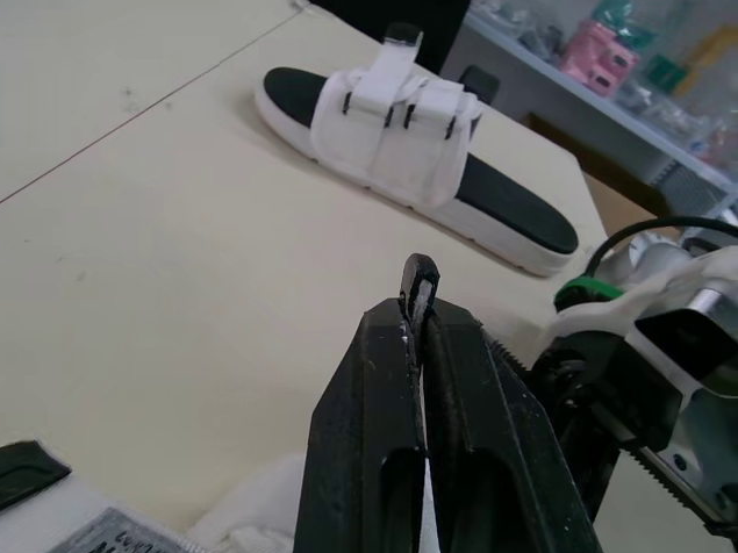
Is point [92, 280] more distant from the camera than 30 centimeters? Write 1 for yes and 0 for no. 0
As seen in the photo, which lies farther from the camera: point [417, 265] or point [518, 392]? Point [417, 265].
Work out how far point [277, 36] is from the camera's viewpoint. 44.5 centimeters.
